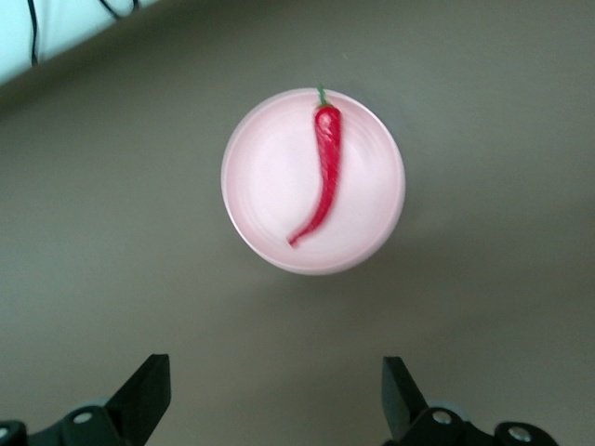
Q1. Judging by the camera view, is the chili pepper within 0.5m of the gripper's fingertips, straight-line?
A: No B: Yes
A1. B: Yes

Q2. In a straight line, is the pink plate at x=271, y=181 more than 0.2m from where the gripper's fingertips are?
A: Yes B: No
A2. A: Yes

